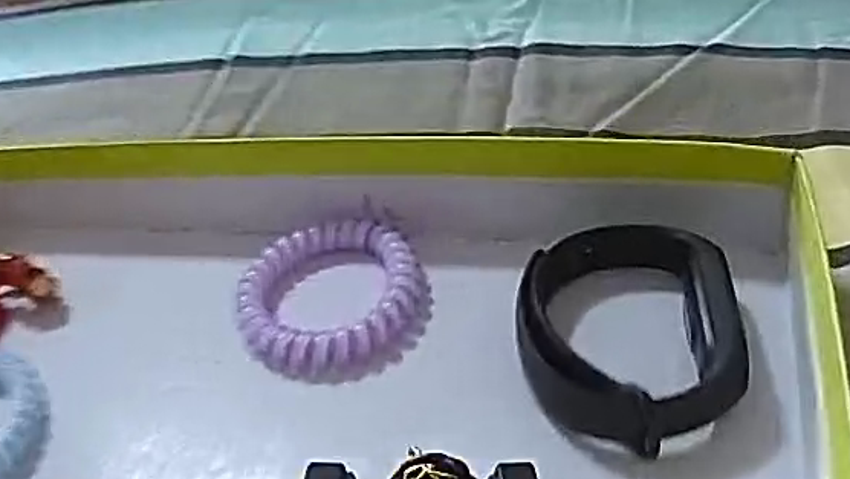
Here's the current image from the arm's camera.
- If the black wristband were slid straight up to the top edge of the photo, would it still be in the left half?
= no
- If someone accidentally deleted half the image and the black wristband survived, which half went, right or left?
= left
